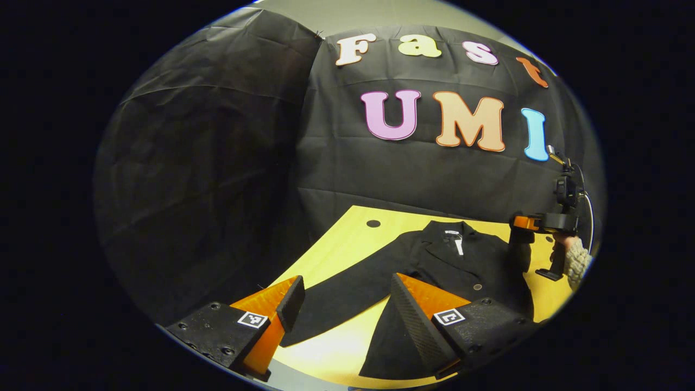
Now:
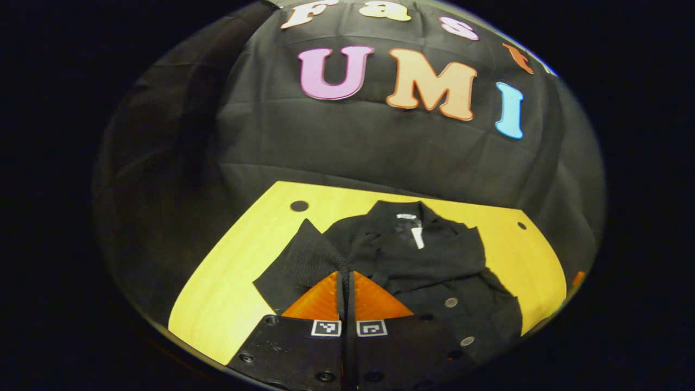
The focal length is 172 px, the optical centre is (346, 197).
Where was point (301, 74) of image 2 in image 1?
[366, 116]
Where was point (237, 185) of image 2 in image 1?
[314, 209]
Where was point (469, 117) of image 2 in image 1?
[502, 148]
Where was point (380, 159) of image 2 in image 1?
[433, 188]
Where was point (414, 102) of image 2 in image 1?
[457, 140]
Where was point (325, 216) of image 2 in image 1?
[393, 231]
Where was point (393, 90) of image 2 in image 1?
[440, 131]
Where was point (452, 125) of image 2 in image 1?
[488, 156]
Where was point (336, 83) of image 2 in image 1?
[396, 125]
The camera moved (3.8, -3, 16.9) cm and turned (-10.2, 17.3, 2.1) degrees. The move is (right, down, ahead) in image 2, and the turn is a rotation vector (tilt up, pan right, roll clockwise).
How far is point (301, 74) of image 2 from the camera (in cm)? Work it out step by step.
Same point in image 1: (366, 116)
Lens distortion: too large to triangulate
Depth ≈ 50.7 cm
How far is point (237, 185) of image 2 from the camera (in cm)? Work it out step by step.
Same point in image 1: (314, 209)
Lens distortion: too large to triangulate
Depth ≈ 71.4 cm
